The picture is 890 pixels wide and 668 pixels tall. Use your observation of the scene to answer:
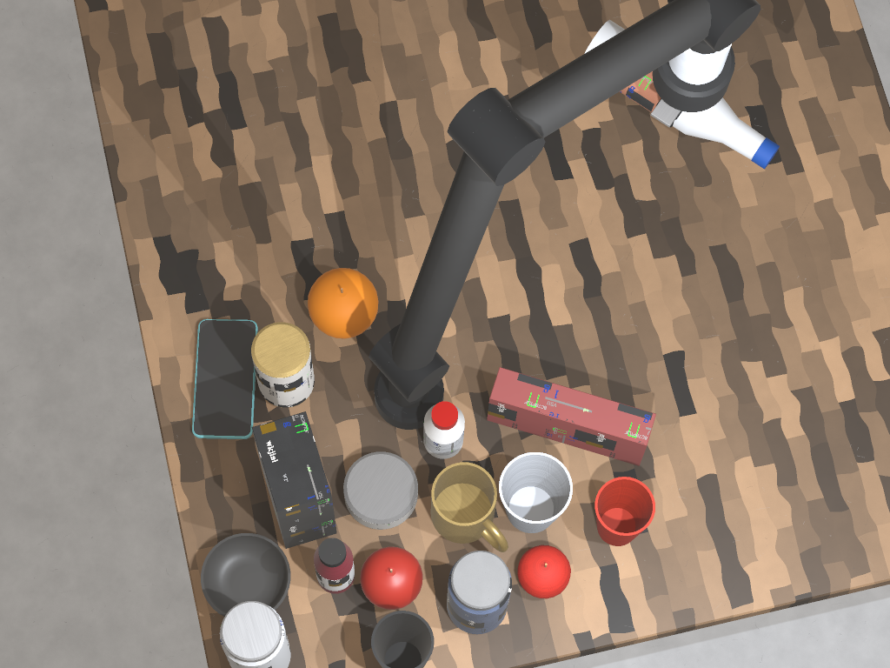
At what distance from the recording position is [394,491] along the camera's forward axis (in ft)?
7.89

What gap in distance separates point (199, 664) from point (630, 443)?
107.7 cm

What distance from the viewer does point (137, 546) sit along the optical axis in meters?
3.27

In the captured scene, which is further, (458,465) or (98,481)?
(98,481)

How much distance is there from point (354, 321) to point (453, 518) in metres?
0.25

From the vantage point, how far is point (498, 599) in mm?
2264

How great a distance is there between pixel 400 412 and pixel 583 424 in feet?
0.71

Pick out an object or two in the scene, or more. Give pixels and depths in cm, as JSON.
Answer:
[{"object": "can", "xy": [283, 364], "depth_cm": 236.2}, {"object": "bottle", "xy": [443, 430], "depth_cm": 237.3}]

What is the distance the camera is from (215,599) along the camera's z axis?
2384 millimetres

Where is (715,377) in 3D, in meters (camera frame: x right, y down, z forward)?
(0.319, 0.052, 2.493)

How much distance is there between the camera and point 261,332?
7.789 feet

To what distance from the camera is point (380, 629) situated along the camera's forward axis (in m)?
2.29

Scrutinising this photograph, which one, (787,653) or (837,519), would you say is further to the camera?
(787,653)

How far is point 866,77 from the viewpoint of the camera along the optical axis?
2.62m

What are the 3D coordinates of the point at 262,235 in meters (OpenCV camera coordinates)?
(-0.219, -0.119, 2.543)

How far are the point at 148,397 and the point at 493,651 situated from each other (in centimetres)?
112.3

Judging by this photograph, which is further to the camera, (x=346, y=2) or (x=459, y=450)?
(x=346, y=2)

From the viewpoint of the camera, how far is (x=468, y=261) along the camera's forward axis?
2113mm
